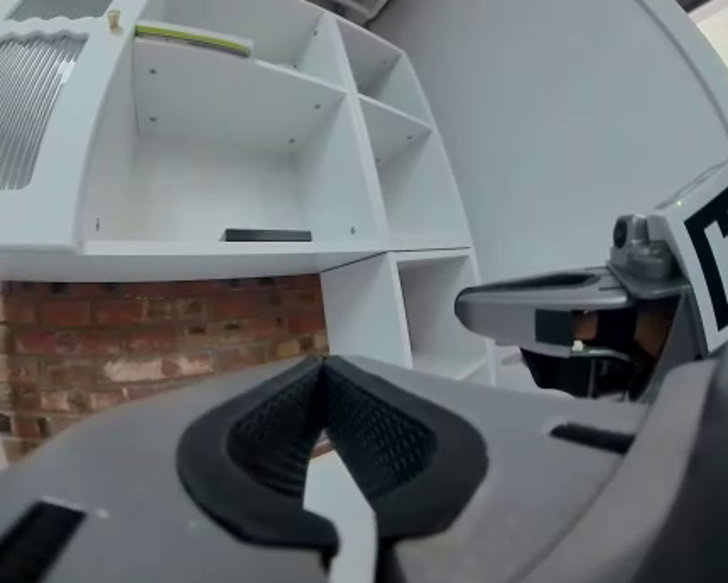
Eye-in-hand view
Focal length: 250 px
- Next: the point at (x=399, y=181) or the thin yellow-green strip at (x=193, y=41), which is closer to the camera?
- The thin yellow-green strip at (x=193, y=41)
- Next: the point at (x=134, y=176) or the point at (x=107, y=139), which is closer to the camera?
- The point at (x=107, y=139)
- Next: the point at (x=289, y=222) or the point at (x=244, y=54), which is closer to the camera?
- The point at (x=244, y=54)
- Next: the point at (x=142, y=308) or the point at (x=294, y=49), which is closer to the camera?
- The point at (x=142, y=308)
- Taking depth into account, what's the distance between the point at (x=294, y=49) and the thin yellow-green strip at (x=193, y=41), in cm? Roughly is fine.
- 42 centimetres
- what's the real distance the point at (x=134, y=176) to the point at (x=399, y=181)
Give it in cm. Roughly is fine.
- 66 centimetres
